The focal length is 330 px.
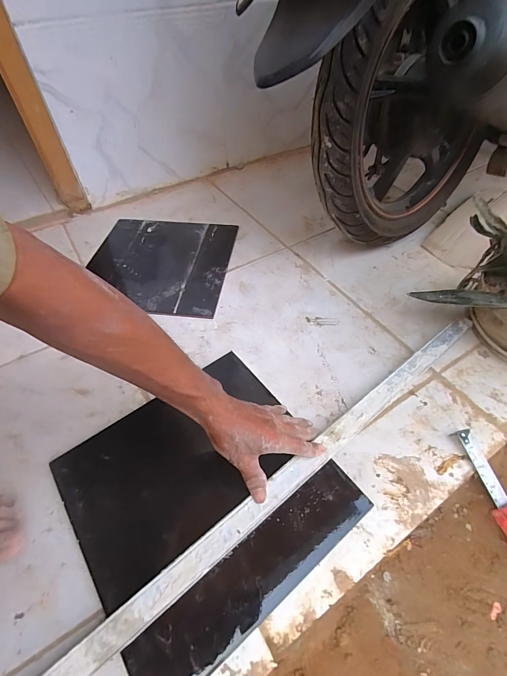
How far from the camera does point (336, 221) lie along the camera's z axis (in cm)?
61.6

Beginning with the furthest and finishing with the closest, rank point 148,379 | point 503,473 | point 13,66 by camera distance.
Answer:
point 13,66, point 503,473, point 148,379

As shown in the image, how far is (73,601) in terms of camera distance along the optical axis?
1.162 feet

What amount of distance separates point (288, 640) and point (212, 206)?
0.841 m

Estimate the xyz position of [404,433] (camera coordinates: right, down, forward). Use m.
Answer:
(0.212, 0.134, 0.467)

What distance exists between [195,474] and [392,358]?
354 millimetres

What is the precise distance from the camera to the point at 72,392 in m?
0.515

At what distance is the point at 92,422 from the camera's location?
0.483m

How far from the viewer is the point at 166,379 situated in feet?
0.997

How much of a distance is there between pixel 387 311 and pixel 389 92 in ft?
1.168

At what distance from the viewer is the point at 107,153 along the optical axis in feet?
2.698

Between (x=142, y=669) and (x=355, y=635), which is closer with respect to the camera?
(x=142, y=669)

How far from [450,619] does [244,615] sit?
0.219 m

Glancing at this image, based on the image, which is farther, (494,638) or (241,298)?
(241,298)

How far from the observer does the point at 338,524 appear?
38.6cm

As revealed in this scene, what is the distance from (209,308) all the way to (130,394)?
205 mm

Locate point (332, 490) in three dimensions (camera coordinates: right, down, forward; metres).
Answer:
(0.097, 0.188, 0.410)

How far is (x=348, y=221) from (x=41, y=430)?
606 mm

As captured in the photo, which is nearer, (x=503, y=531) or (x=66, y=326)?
(x=66, y=326)

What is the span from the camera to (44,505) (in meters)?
0.411

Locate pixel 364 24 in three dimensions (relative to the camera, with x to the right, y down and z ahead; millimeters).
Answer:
(148, -417, 443)

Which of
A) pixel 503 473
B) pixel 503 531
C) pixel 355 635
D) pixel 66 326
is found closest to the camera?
pixel 66 326

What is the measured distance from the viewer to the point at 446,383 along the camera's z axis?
1.702ft
